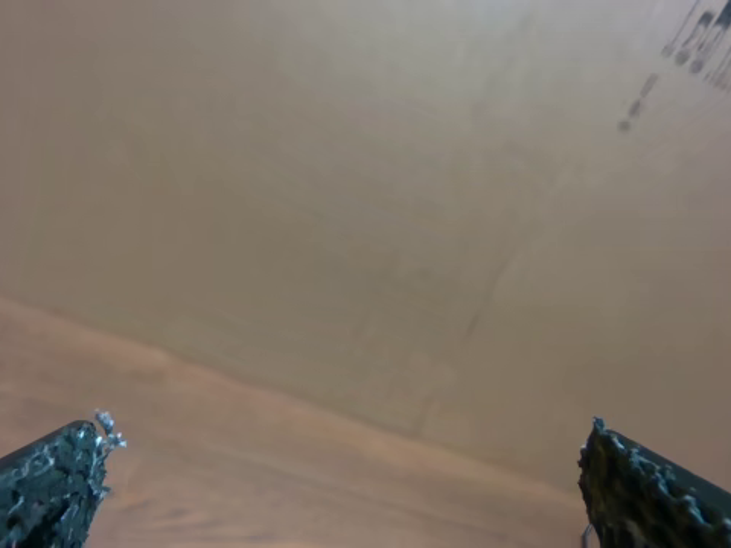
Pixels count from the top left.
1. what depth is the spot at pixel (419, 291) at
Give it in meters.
0.685 meters, roughly.
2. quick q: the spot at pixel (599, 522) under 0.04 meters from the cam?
no
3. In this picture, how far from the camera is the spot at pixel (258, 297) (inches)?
Somewhere near 25.8 inches.
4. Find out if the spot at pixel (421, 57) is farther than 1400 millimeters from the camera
no
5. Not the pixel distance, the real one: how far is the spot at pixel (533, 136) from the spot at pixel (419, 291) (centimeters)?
25.1 centimeters
